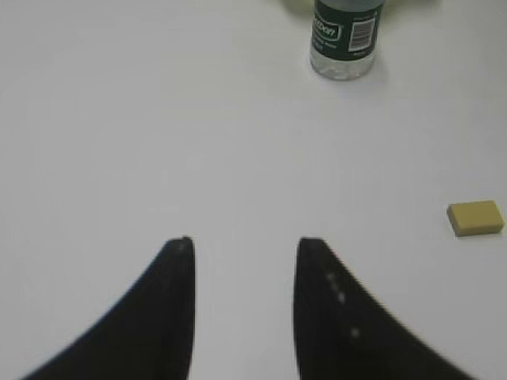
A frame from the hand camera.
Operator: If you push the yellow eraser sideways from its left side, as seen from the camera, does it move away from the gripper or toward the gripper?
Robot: away from the gripper
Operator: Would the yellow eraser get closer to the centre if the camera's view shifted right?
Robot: yes
